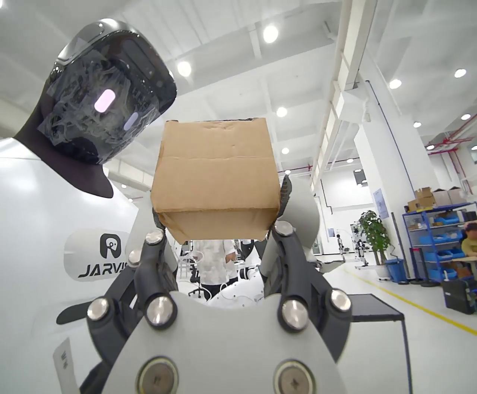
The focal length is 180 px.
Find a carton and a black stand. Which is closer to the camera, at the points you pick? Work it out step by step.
Carton: at (214, 183), depth ≈ 10.3 cm
Black stand: at (376, 309), depth ≈ 74.6 cm
Comparison: 10.3 < 74.6
Closer: carton
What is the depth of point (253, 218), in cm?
10.6
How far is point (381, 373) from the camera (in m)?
0.63
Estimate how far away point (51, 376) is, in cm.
17.0
